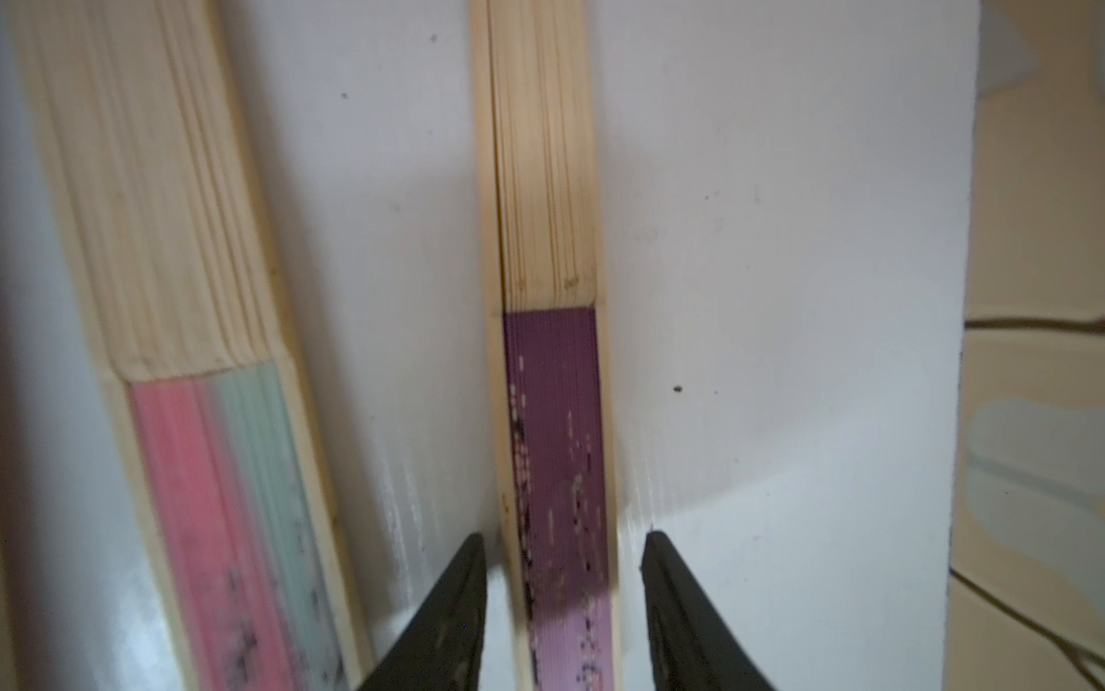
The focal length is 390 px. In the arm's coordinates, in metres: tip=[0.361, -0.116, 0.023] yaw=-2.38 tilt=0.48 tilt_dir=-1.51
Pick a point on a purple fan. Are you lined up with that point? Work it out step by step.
Purple fan: at (553, 449)
Where the gripper would land: (560, 561)
Offset right in the image: about -0.003 m
Offset up in the image: about 0.028 m
Image right, in the arm's axes = (cos(yaw), sin(yaw)) = (cos(-2.38), sin(-2.38)) = (-0.724, -0.690)
Image up, in the arm's axes = (-sin(yaw), cos(yaw)) = (0.690, -0.724)
Move = offset right * image right + offset up * image up = -0.003 * (-0.724, -0.690) + 0.028 * (0.690, -0.724) = (0.021, -0.018) m
Target = tip + move = (0.361, -0.116) + (0.021, -0.018) = (0.382, -0.134) m
Distance to move = sqrt(0.021^2 + (-0.018)^2) = 0.028 m
Lined up (within 0.02 m)? 0.028 >= 0.02, so no
